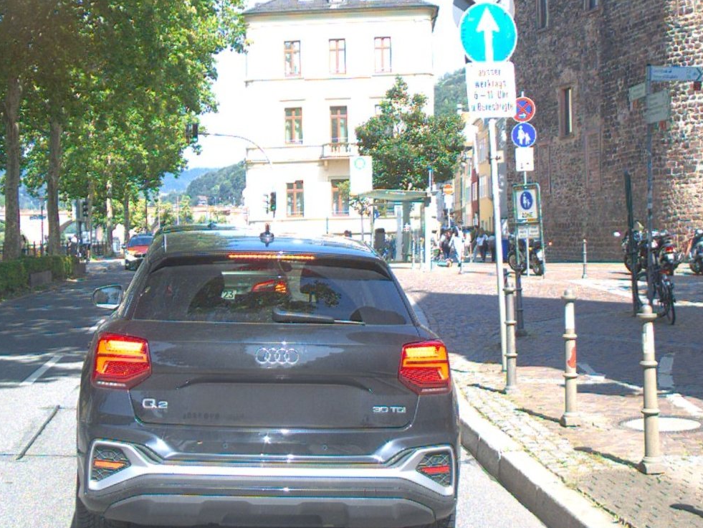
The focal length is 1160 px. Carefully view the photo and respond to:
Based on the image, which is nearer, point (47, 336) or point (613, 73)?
point (47, 336)

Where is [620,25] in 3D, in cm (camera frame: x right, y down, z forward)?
(1014, -861, 4482)

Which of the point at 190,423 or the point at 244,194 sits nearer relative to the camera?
the point at 190,423

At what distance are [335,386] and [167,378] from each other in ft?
2.37

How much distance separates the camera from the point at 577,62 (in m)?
48.7

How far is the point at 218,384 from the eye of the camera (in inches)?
189

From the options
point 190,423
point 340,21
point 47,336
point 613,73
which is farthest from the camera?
point 340,21

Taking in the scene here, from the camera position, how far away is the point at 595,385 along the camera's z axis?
9.99 meters

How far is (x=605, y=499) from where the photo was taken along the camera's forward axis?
6.17 meters

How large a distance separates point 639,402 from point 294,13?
61492mm

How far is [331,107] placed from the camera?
69.0m

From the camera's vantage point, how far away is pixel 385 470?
4.87 m

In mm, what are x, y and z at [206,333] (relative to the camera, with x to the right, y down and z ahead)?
(-613, 280, 4886)

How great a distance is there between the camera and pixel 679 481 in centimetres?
651

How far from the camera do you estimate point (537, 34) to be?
5267 cm

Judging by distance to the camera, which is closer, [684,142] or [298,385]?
[298,385]

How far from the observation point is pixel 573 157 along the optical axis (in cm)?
4930

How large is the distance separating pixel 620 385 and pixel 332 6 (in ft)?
199

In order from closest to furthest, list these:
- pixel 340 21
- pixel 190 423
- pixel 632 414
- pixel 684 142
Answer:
pixel 190 423 → pixel 632 414 → pixel 684 142 → pixel 340 21

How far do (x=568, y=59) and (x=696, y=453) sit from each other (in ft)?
144

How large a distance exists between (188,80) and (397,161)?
825cm

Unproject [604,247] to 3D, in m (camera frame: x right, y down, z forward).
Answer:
(9.85, -0.61, 46.56)

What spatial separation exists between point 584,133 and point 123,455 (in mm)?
45017
